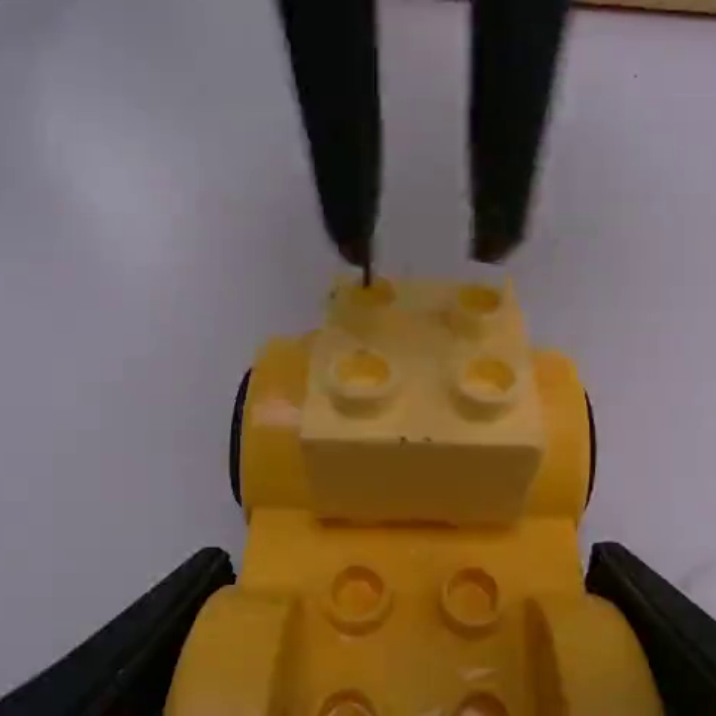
Before approaching the pale yellow block at [422, 476], how far must I move horizontally and vertically to be lined up?
A. 0.0 inches to the right and 0.9 inches down
B. 0.0 inches to the right and 0.9 inches up
B. 0.0 inches to the right and 0.9 inches up
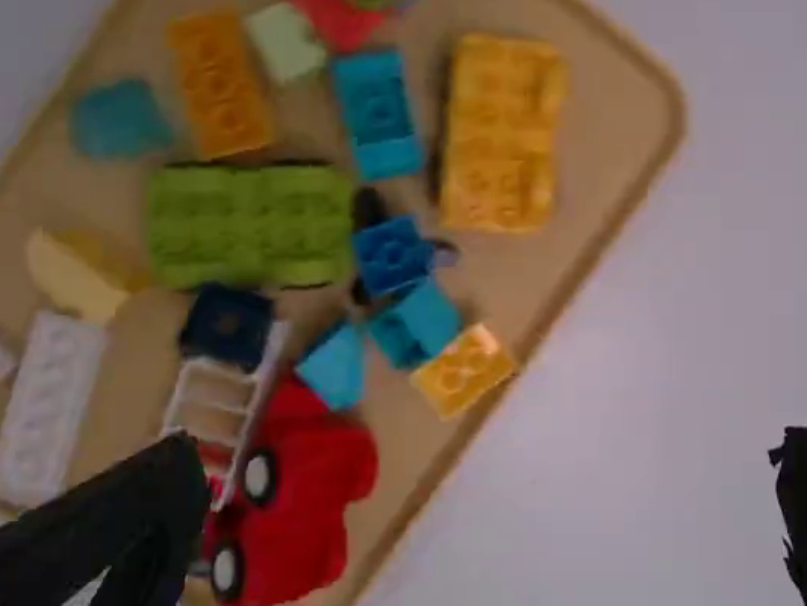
Before approaching the orange brick at [223, 85], how far must I move horizontally and vertically to be lined up?
A. 5.0 inches to the right and 0.8 inches up
B. 5.0 inches to the left and 0.8 inches up
B. 5.0 inches to the left and 0.8 inches up
